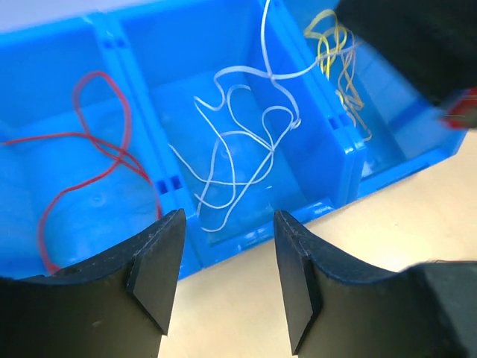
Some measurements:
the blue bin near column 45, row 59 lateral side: left
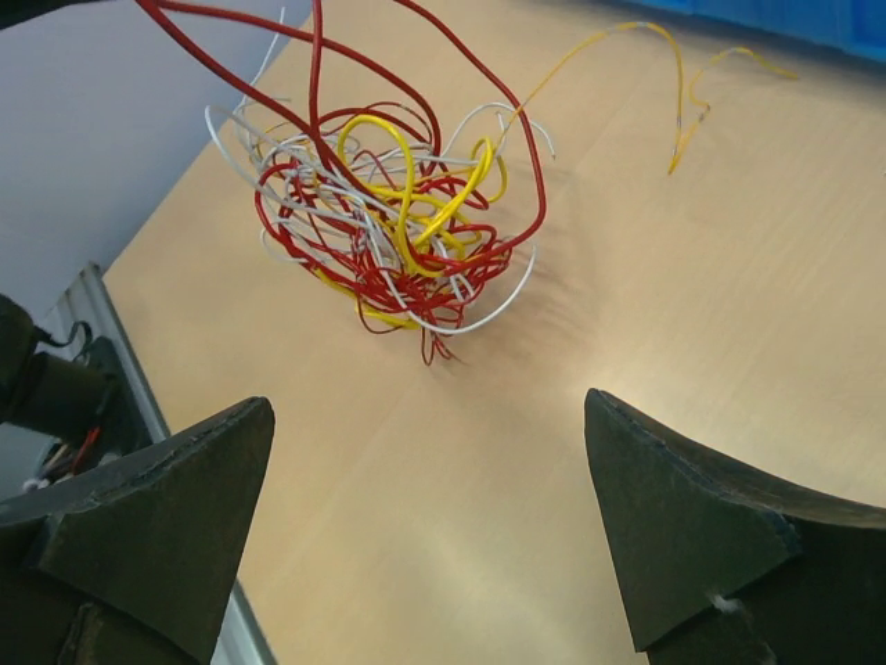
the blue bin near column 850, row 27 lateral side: right
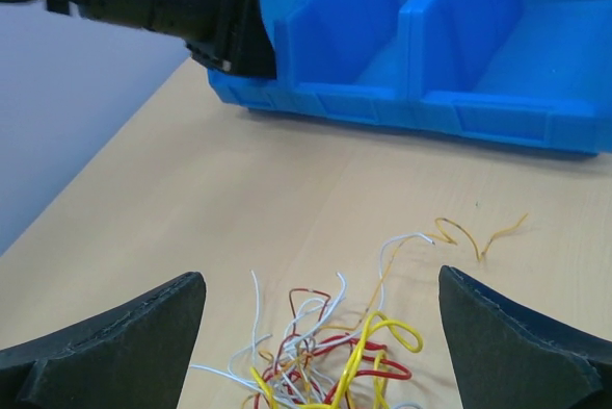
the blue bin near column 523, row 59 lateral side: right
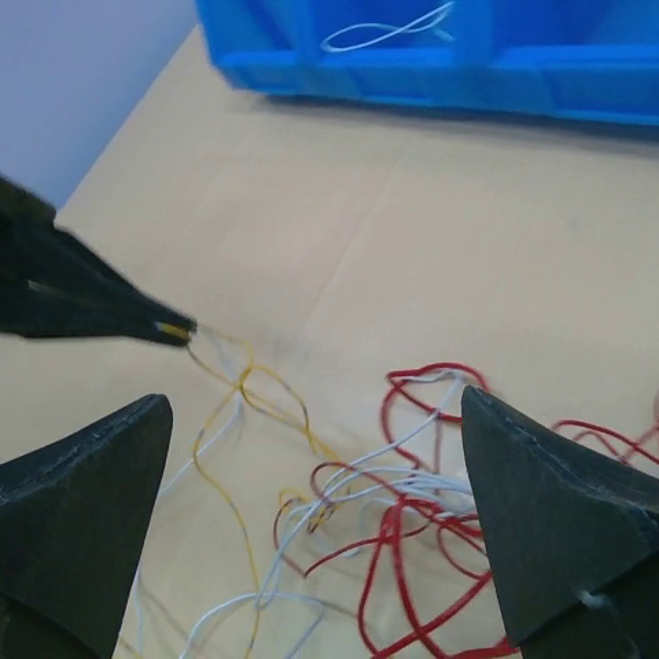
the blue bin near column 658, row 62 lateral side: right
